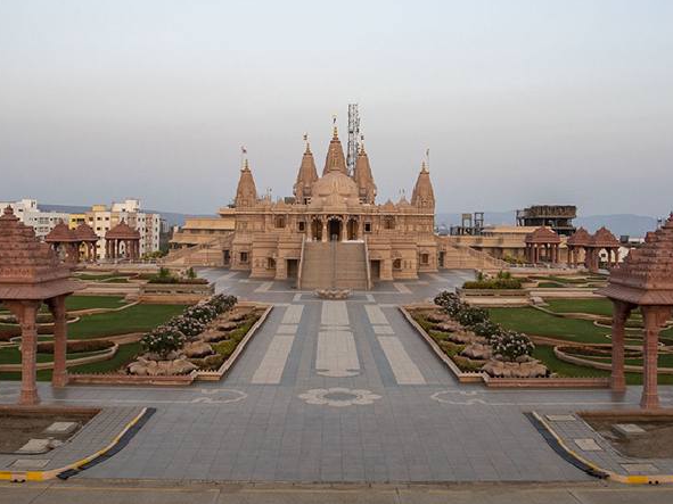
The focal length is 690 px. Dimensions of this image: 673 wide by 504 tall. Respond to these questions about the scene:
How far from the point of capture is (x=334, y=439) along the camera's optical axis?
16.8 m

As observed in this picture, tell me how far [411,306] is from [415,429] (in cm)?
2421

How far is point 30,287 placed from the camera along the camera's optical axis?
62.7ft

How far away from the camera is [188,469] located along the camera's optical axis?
48.5 feet

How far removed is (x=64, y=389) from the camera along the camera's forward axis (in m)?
21.2

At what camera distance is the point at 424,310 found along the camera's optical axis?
1598 inches

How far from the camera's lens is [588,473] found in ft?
48.0

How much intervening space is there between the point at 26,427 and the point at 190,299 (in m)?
28.0

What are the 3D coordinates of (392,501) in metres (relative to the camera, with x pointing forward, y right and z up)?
(13.27, 1.08, -4.81)

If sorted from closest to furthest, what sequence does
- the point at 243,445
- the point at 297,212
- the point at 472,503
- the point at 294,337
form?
the point at 472,503, the point at 243,445, the point at 294,337, the point at 297,212

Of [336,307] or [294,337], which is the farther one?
[336,307]

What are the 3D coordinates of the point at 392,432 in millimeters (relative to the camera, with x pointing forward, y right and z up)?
(17380, 1409, -4573)

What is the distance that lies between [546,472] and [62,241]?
6198 cm

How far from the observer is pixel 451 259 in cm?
7814

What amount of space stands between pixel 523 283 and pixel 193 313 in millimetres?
30530

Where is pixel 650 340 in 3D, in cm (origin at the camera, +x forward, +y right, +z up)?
(1932, 882, -249)

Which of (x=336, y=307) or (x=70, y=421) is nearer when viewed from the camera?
(x=70, y=421)

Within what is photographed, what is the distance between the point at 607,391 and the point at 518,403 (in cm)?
331

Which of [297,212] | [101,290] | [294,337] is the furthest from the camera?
[297,212]

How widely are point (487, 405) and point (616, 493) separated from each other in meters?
6.49

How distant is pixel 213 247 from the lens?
77.5 meters

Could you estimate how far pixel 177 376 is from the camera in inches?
885

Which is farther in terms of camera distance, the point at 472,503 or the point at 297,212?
the point at 297,212
